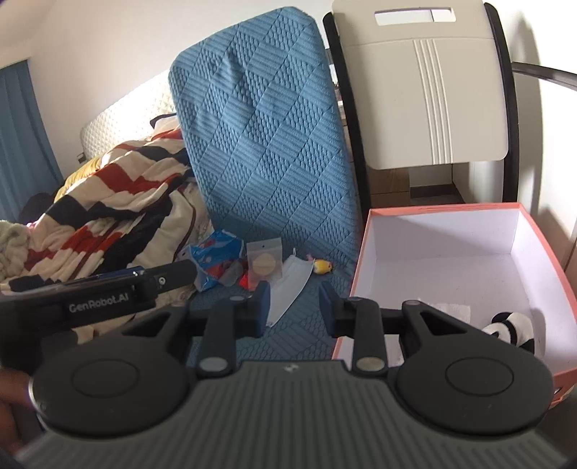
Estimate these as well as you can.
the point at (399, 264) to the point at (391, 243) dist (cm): 4.4
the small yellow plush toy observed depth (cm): 51.6
